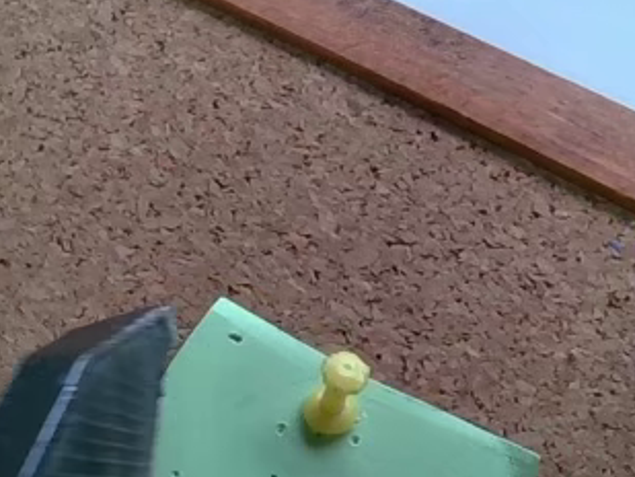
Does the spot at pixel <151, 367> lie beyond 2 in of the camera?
Yes.
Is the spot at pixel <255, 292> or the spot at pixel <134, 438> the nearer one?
spot at pixel <134, 438>
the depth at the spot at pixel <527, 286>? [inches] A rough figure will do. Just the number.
5
